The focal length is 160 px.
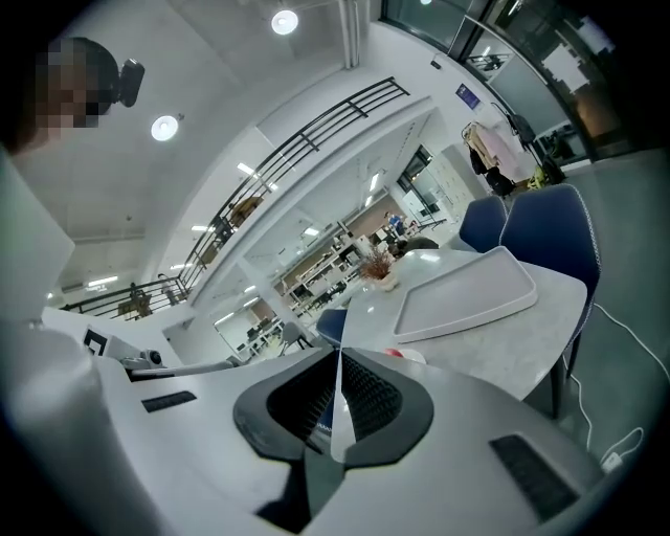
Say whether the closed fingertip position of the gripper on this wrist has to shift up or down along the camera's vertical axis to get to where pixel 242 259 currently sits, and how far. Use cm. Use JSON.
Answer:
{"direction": "up", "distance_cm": 31.2}

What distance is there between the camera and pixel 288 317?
3.11m

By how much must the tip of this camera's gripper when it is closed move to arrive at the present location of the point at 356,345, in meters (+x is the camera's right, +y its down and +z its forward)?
(0.085, 0.238, 0.474)

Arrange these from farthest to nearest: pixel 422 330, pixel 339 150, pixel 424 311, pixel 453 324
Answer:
pixel 339 150, pixel 424 311, pixel 422 330, pixel 453 324

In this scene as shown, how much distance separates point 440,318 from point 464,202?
425.8 centimetres

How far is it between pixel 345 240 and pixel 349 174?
1931 mm

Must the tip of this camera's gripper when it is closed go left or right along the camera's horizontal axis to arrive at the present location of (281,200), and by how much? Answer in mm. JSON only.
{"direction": "left", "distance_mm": 1035}

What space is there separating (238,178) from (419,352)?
6.52 meters

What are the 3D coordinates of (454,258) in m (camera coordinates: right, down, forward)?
(0.516, -0.058, 0.594)

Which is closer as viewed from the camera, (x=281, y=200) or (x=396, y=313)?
(x=396, y=313)

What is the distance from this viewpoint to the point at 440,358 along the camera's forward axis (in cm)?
28.5

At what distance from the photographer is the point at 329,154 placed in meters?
2.45

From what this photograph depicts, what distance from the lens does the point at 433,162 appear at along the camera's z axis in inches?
119.25

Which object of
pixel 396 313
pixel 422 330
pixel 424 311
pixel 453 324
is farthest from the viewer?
pixel 396 313

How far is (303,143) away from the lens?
276.0 cm

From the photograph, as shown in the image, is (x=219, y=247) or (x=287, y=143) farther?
(x=219, y=247)

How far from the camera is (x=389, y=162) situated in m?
4.50

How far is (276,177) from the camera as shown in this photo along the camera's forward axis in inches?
117.09

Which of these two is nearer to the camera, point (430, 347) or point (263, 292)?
point (430, 347)

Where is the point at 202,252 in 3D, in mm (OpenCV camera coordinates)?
(-3724, -519, 3618)

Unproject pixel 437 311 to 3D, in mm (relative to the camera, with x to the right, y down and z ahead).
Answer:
(292, 116, 407)

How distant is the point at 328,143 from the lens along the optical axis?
7.929 ft

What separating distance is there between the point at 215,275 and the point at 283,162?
2.98m

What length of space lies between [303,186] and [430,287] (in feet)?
9.38

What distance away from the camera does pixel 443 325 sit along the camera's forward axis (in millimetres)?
319

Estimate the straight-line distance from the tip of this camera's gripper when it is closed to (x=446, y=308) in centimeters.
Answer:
42.7

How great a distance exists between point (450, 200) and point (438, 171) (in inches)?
33.60
